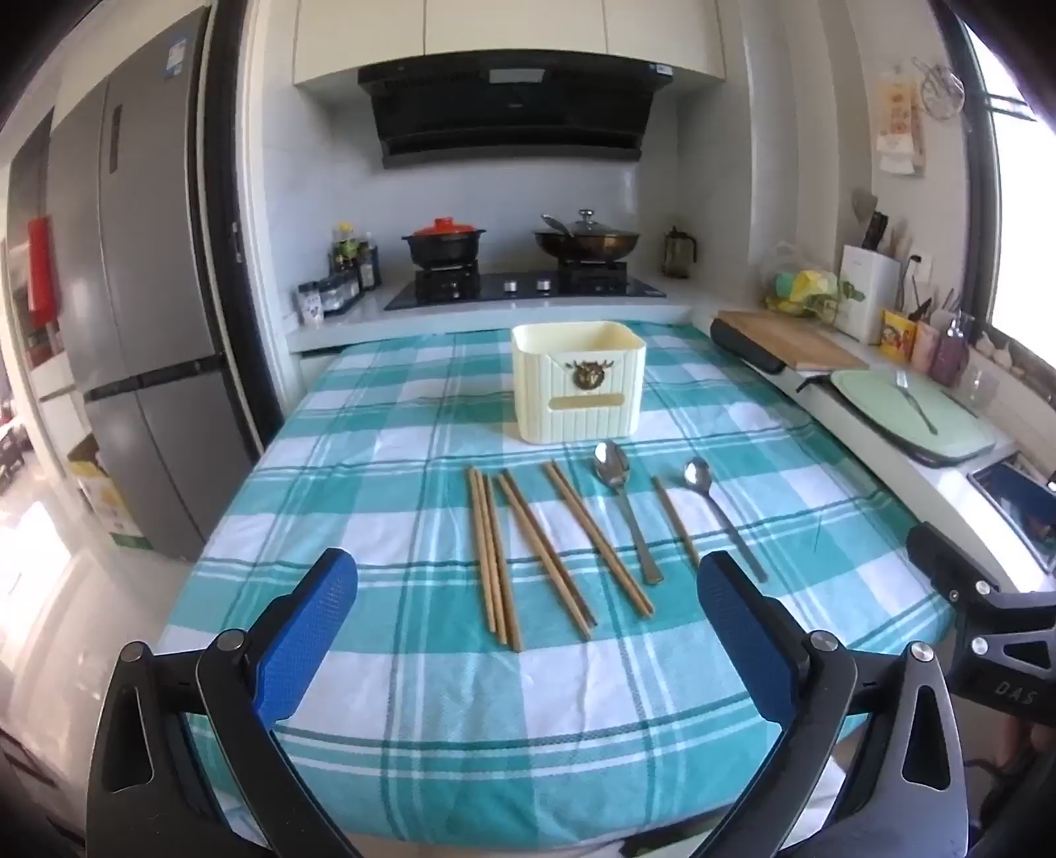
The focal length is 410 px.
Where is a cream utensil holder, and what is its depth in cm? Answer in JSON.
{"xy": [577, 373], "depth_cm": 48.1}
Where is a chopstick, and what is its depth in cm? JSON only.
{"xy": [639, 600], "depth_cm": 31.2}
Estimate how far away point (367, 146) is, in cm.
110.3
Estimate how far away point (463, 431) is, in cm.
56.4
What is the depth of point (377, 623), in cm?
30.1
